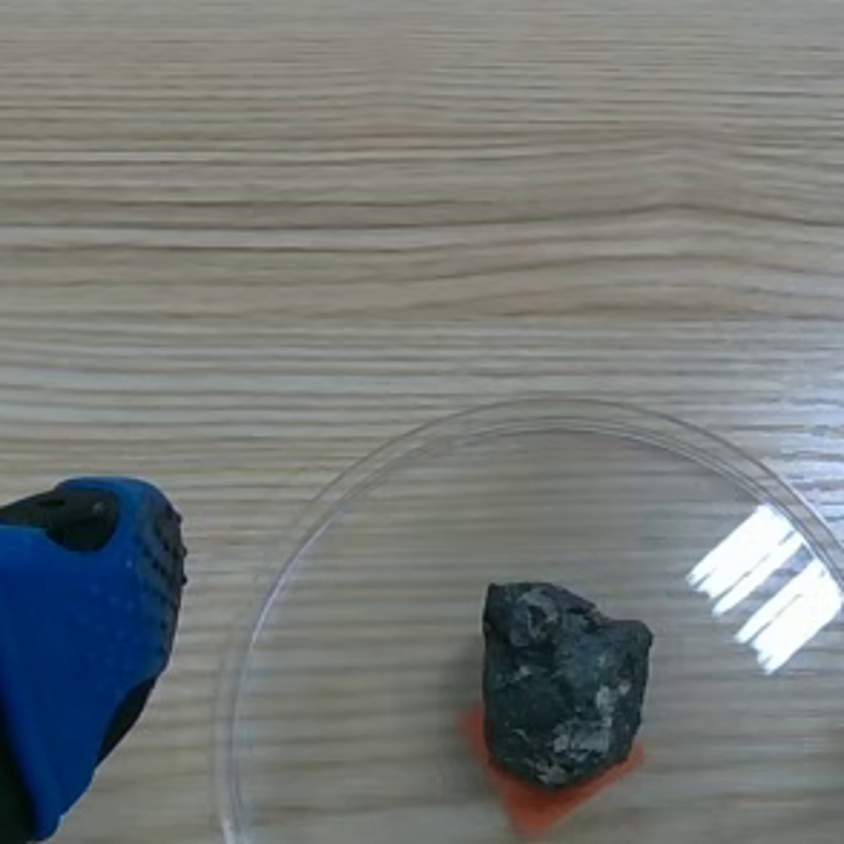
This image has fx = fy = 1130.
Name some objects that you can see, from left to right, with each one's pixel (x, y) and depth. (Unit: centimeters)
1. orange paper piece: [532, 810], 16.0 cm
2. black rock: [564, 684], 14.5 cm

